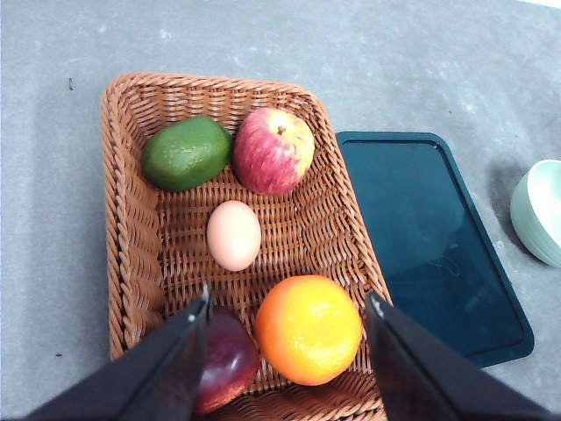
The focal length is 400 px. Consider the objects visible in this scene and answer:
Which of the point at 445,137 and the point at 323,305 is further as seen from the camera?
the point at 445,137

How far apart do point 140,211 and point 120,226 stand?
3.9 cm

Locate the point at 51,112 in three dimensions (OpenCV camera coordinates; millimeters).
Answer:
(-222, -90, 370)

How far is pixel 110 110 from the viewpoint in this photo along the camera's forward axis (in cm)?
31.2

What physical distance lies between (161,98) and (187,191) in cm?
8.5

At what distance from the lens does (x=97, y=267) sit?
31.8cm

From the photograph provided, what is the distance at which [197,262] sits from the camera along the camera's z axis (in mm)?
333

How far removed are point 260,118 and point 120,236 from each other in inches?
5.81

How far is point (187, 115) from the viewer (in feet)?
1.226

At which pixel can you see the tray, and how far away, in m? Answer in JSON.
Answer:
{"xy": [422, 229], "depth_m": 0.437}

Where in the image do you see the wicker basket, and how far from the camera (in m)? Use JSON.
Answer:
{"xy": [122, 219], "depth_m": 0.274}

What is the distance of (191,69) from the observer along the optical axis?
1.467ft

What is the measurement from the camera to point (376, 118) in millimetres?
504

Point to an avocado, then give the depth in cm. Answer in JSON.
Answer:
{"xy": [186, 152], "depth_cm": 31.9}

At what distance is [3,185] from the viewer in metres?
0.326

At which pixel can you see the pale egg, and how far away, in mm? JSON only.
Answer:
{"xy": [234, 234], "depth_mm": 314}

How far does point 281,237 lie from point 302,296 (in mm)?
95

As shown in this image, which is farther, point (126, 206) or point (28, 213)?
point (28, 213)

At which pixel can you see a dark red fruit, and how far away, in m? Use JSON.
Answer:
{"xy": [230, 358], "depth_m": 0.250}

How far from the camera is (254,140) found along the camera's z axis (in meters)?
0.330

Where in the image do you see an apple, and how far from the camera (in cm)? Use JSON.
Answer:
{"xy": [273, 150], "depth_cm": 32.8}

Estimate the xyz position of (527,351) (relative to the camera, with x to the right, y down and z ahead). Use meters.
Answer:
(0.236, 0.142, 0.401)
